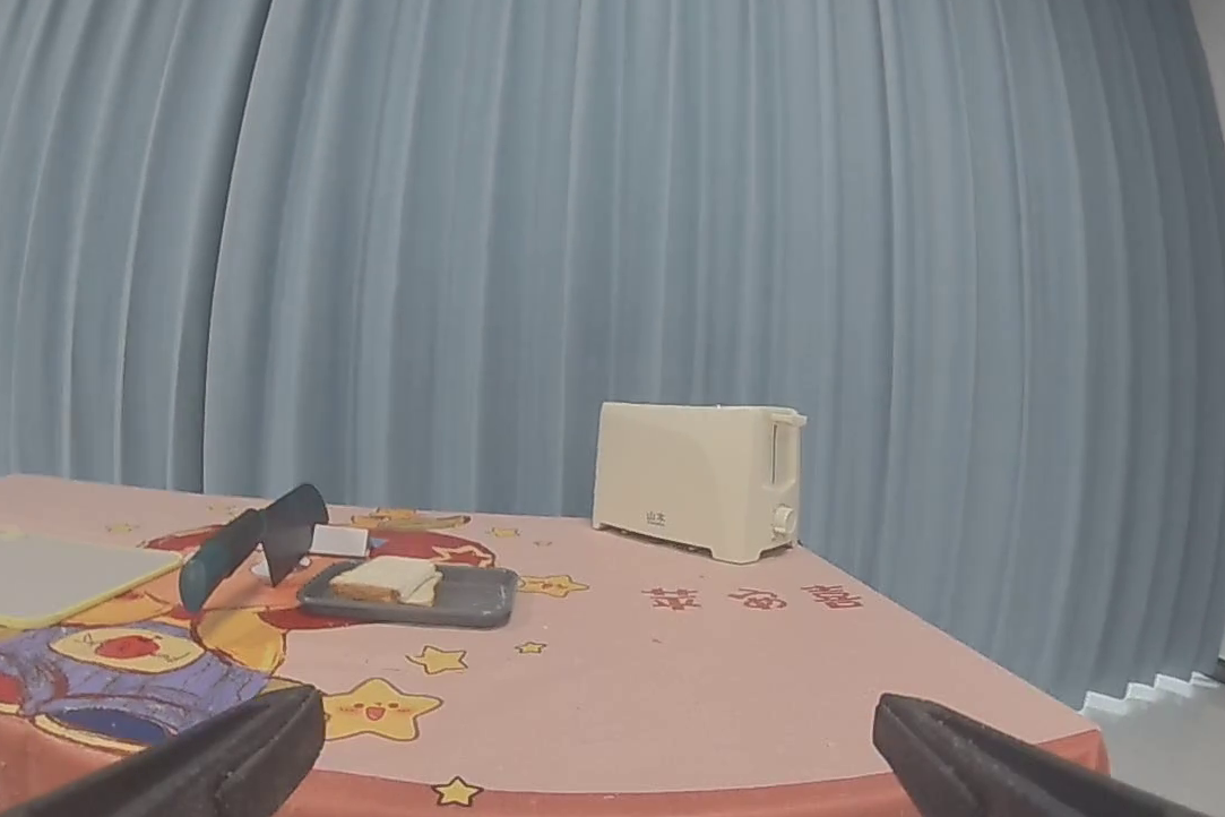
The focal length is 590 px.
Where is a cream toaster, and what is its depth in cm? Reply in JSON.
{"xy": [690, 475], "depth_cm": 62.3}
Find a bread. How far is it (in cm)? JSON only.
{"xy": [389, 577], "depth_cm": 40.7}
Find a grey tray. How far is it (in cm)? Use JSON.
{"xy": [472, 595], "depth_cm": 42.2}
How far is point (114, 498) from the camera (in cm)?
63.6
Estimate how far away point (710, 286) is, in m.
1.304
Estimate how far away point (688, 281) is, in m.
1.294
